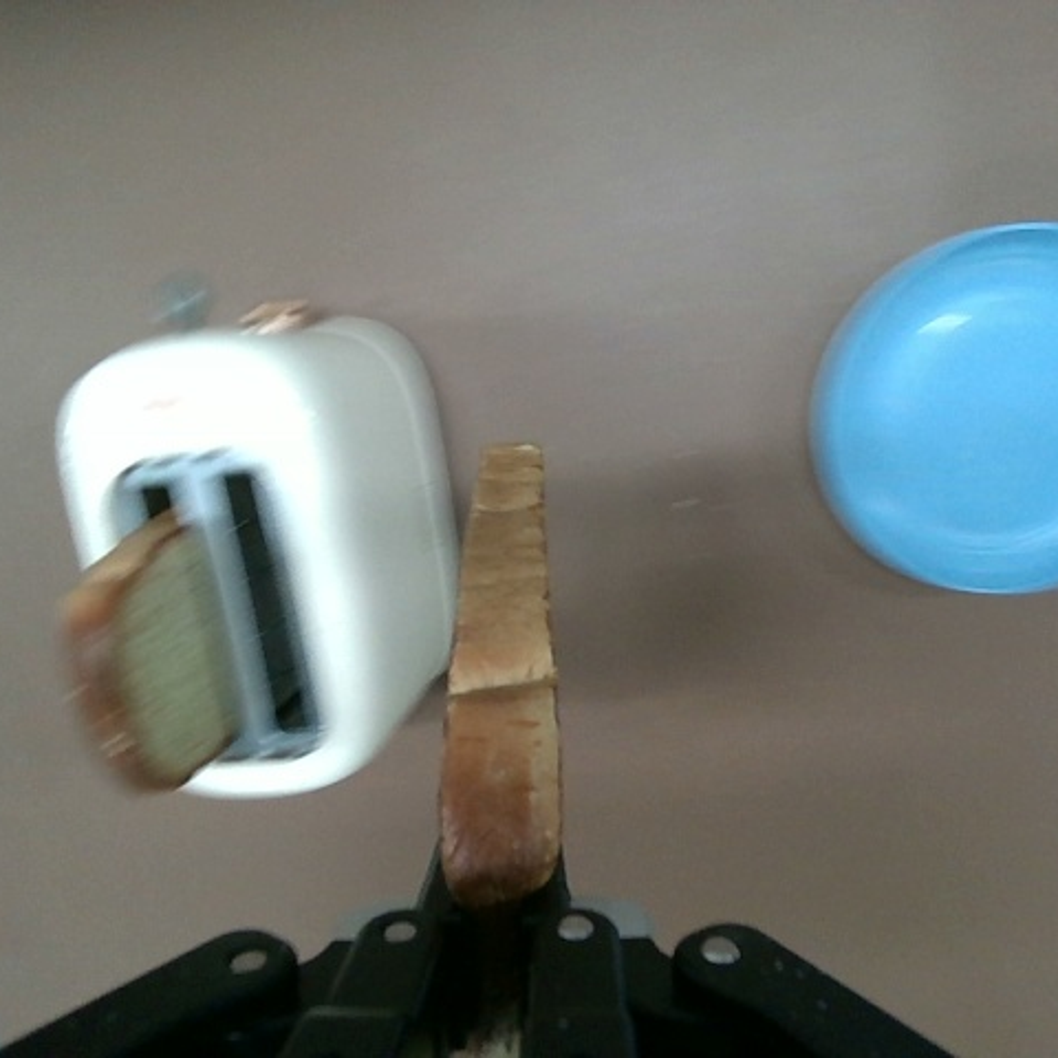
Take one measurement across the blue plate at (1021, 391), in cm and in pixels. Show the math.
Real size ≈ 19.7 cm
Edge pixels: (1019, 225), (1019, 591)
Apparent size = 591 − 225 = 366 px
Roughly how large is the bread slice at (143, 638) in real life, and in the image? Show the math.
Real size ≈ 10.5 cm
Edge pixels: (122, 542), (176, 785)
Apparent size = √((176 − 122)² + (785 − 542)²) = 249 px
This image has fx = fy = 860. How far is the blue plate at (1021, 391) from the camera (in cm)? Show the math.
Depth = focal length × real size / apparent size = 860 × 19.7 / 366 = 46.3 cm
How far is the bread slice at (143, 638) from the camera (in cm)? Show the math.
Depth = focal length × real size / apparent size = 860 × 10.5 / 249 = 36.3 cm
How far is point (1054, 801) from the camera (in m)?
0.527
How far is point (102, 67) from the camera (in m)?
0.495
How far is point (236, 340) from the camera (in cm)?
36.7
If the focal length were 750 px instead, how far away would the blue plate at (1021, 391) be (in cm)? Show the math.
Depth = focal length × real size / apparent size = 750 × 19.7 / 366 = 40.4 cm
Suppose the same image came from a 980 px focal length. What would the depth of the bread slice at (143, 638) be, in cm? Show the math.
Depth = focal length × real size / apparent size = 980 × 10.5 / 249 = 41.3 cm
